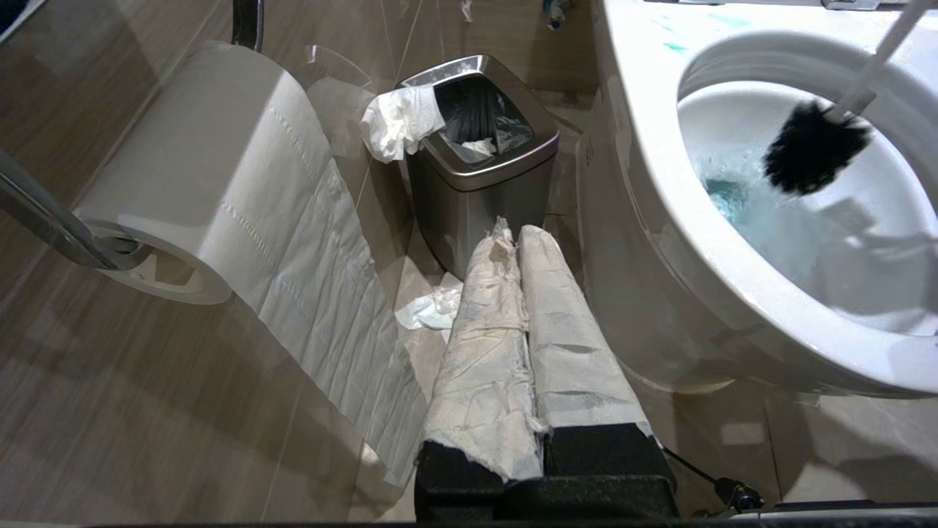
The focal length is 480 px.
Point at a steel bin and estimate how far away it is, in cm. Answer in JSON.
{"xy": [480, 176], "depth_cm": 62.6}
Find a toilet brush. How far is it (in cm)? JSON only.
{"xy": [813, 146], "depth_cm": 59.6}
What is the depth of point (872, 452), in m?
0.76
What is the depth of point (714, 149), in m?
0.65
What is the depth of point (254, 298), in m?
0.22
